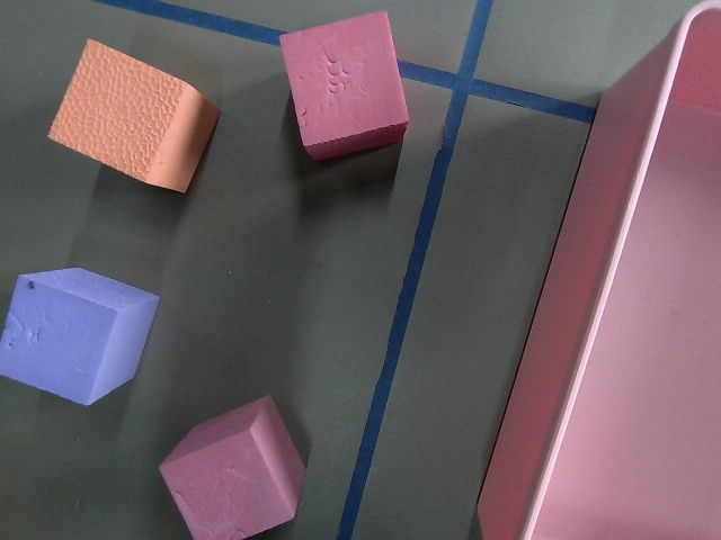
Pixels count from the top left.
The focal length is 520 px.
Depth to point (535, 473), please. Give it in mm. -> 263 millimetres
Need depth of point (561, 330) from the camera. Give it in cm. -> 28.6 centimetres
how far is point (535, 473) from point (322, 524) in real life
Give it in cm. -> 16.9 centimetres
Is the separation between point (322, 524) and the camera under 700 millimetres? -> yes
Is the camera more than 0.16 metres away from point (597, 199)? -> yes
